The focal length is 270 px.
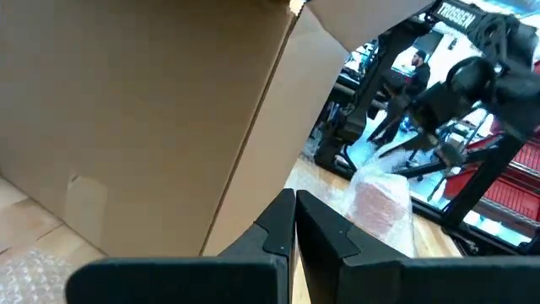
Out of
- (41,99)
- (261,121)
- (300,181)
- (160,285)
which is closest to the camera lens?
(160,285)

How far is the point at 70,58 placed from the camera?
220mm

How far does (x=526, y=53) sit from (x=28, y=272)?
2.020ft

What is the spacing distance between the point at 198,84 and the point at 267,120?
0.052 meters

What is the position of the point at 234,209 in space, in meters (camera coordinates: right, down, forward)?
(-0.032, 0.046, 0.232)

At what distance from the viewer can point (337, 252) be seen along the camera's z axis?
0.198 feet

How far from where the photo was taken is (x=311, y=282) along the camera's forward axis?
0.263 feet

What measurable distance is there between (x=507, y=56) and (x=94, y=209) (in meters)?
0.540

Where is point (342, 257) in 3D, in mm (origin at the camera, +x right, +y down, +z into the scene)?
(15, 22, 58)

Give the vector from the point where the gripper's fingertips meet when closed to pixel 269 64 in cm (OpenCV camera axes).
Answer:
(-1.2, -7.2, 5.2)

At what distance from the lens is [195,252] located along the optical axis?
21.7 cm

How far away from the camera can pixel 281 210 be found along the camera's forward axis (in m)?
0.085

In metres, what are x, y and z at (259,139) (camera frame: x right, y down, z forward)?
(-0.009, -0.011, 0.200)

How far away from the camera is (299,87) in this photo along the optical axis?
230 mm

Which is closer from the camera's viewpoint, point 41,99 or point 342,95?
point 41,99

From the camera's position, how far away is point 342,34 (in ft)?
0.814

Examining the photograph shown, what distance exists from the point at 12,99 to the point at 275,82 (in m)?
0.268

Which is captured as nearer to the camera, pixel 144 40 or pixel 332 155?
pixel 144 40

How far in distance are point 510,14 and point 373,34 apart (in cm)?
24.3

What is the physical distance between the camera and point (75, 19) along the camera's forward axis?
0.208 metres

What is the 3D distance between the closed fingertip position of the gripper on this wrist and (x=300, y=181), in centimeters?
49.0

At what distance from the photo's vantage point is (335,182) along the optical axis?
0.669 meters

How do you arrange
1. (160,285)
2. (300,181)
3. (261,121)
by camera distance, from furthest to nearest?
(300,181)
(261,121)
(160,285)

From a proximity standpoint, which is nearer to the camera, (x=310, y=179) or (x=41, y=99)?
(x=41, y=99)

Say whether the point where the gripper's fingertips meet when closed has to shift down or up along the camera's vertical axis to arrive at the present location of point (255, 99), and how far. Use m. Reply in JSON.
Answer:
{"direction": "up", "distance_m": 0.053}

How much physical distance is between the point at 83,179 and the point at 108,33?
0.442 ft

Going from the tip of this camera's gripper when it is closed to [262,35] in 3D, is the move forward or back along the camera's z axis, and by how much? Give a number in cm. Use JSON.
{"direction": "forward", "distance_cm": 4.8}
